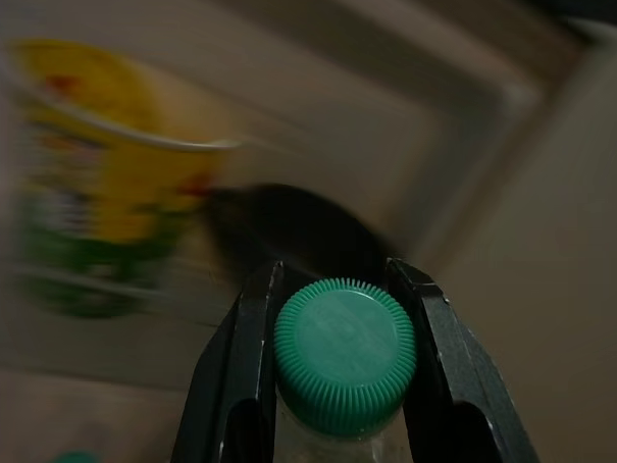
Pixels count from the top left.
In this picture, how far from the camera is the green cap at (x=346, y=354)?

I'd say 2.9in.

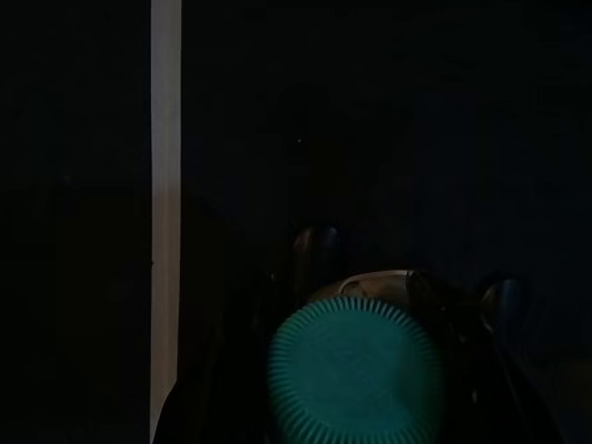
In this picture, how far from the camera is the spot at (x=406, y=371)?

I'd say 3.2in.

